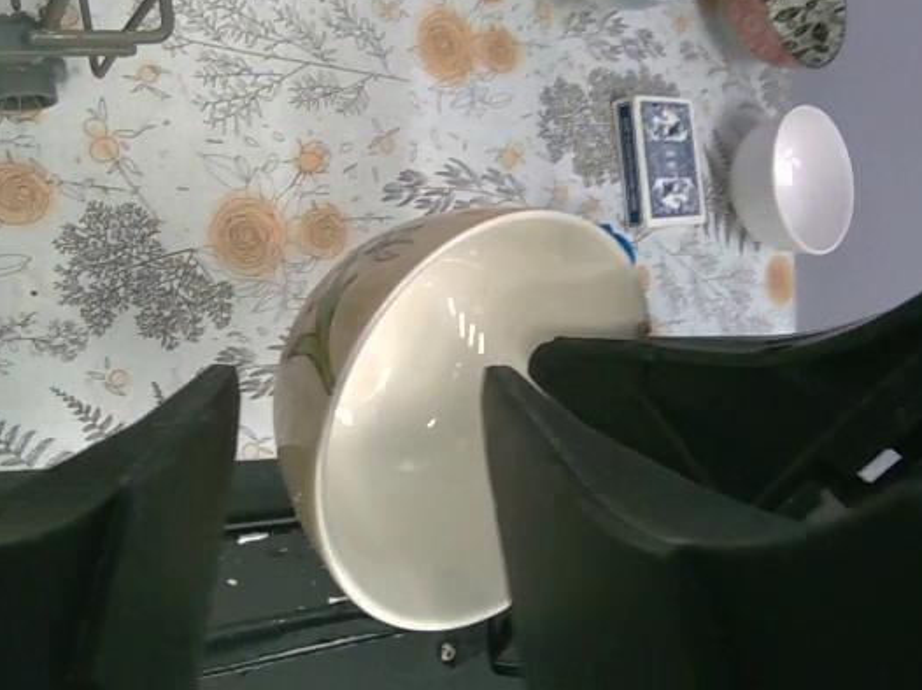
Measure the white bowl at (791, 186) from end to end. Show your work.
Physical span ≈ 10.7 cm
Endpoints: (791, 111), (791, 251)
Apparent span = 251 - 111 = 140 px
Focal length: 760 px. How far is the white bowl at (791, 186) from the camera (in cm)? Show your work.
Depth = focal length * physical span / apparent span = 760 * 10.7 / 140 = 58.1 cm
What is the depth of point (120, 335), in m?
0.33
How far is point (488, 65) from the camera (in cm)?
45.9
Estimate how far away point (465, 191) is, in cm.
44.4
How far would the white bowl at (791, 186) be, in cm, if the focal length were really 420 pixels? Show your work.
Depth = focal length * physical span / apparent span = 420 * 10.7 / 140 = 32.1 cm
